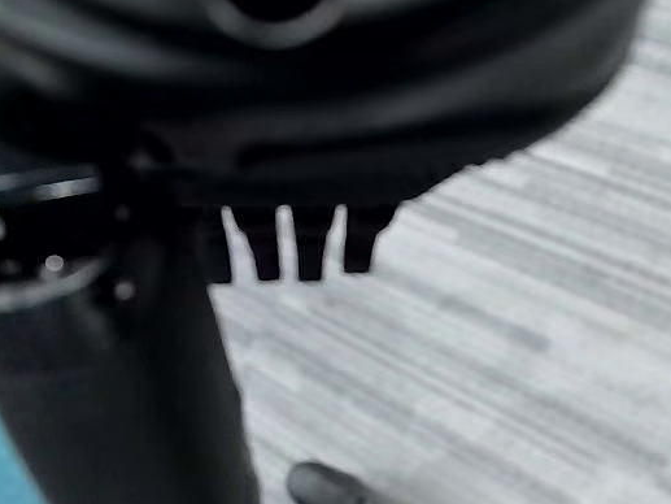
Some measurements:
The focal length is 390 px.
Give the depth of the surface at (157,378) relative to the camera.
2.2 in
Give the depth of the surface at (406,327) relative to the camera.
22.3 in
Give the depth of the surface at (593,200) relative to the camera.
23.2 in
Give the depth of the surface at (582,18) relative to the camera.
2.0 in
Give the depth of the surface at (340,177) relative to the camera.
2.5 in
Give the depth of the surface at (478,207) relative to the camera.
24.0 in
How far into the scene is the surface at (279,139), counting from the camera?
2.1 in
Taking depth into account, what's the distance between the surface at (157,378) and the surface at (279,139)?
1.6 in
